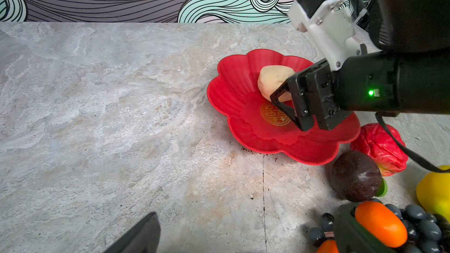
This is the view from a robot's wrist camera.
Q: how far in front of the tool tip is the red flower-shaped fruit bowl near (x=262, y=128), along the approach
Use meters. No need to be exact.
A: approx. 0.21 m
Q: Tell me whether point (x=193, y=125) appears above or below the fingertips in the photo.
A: above
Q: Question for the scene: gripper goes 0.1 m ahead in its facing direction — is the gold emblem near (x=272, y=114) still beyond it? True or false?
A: true
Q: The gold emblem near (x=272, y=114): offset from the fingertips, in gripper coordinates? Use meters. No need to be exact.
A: right 0.05 m, down 0.06 m, forward 0.24 m
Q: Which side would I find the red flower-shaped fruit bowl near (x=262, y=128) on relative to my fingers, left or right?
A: right
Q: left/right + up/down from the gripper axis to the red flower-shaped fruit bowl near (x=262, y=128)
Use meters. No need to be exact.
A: right 0.03 m, down 0.07 m
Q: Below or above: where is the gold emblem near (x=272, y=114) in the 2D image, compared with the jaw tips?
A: above
